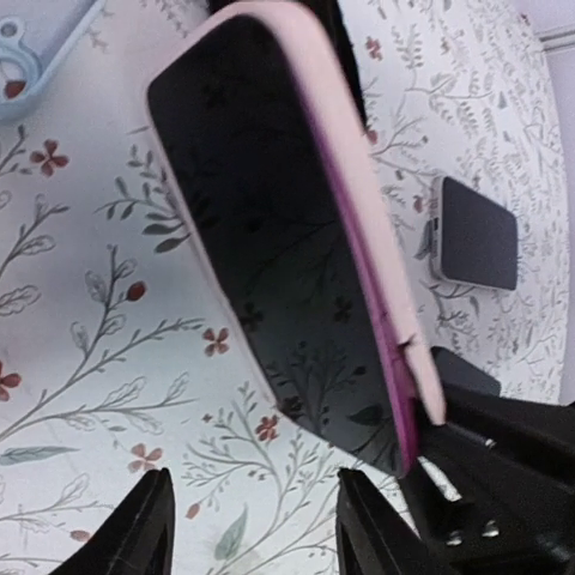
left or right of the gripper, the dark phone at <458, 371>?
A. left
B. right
B. right
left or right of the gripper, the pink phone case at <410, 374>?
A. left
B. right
B. right
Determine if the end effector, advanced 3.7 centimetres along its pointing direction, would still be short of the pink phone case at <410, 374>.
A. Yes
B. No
B. No
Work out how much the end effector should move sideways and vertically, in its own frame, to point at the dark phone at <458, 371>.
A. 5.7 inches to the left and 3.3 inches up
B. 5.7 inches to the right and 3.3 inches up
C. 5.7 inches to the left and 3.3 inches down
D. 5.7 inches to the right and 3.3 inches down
D. 5.7 inches to the right and 3.3 inches down
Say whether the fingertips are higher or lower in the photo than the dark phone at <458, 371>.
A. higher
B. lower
B. lower
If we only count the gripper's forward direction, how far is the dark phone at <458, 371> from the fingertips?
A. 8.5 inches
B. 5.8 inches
B. 5.8 inches
